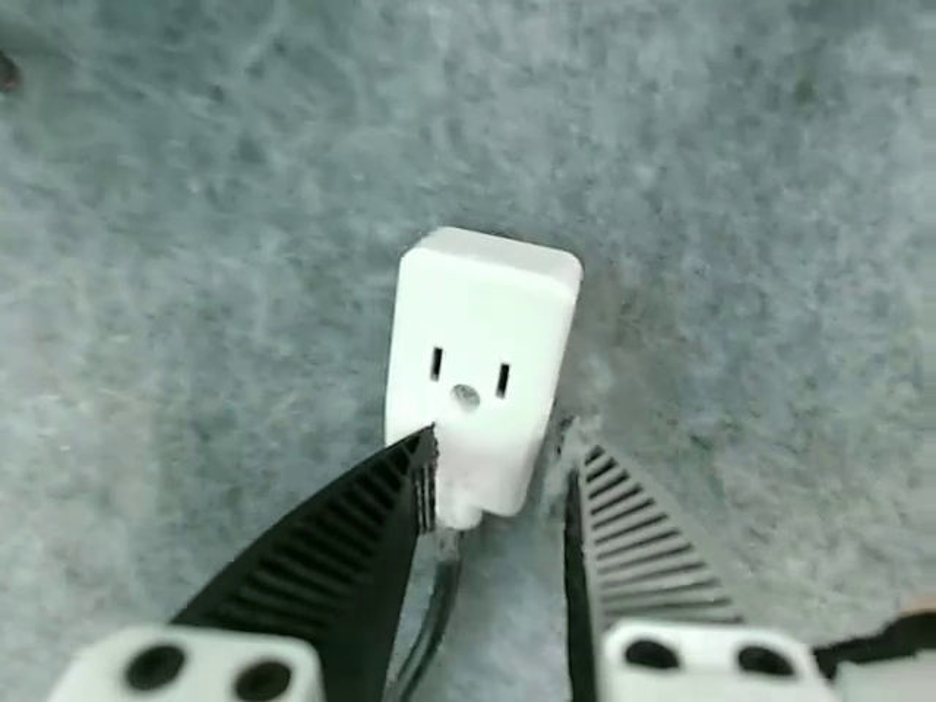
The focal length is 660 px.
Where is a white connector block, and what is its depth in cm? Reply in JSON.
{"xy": [486, 303], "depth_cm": 11.2}
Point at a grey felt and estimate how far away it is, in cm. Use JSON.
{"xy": [225, 168], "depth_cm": 12.6}
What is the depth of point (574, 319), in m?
0.126
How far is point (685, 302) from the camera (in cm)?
12.2
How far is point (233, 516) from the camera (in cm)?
15.2
